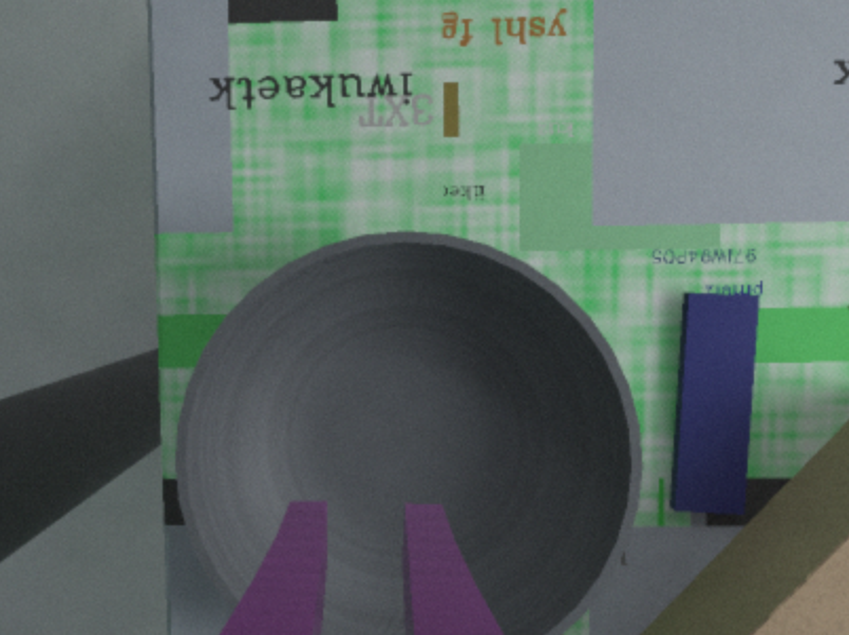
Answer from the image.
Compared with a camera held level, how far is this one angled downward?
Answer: 86 deg
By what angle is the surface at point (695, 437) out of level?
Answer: 0 deg
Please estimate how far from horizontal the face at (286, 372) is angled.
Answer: 35 deg
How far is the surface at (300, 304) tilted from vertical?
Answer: 37 deg
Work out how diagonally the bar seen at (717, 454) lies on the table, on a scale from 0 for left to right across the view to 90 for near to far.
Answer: 88 deg
